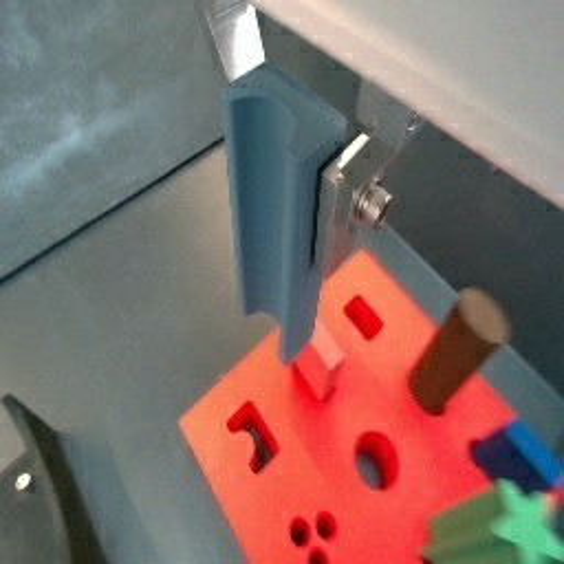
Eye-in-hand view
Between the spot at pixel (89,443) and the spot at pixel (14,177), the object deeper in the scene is the spot at pixel (14,177).
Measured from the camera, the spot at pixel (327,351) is 26.2 cm away.
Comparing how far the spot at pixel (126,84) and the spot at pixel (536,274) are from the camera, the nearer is the spot at pixel (536,274).
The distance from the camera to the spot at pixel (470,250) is 38.2 cm.
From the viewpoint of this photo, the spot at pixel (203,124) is 50.0 cm away.
